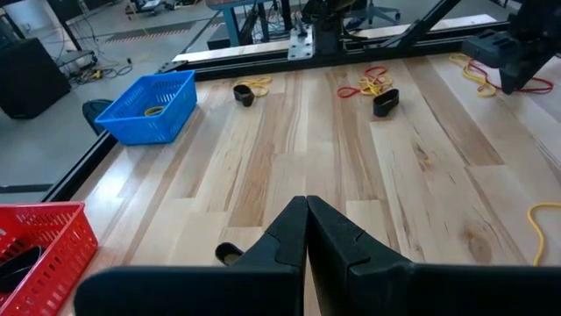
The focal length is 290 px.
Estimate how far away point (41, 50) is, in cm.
284.7
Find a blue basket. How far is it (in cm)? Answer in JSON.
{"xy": [159, 90], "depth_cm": 53.9}
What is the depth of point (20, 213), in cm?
30.1
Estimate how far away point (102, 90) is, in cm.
297.4
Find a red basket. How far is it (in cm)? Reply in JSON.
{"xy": [49, 225], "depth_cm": 30.5}
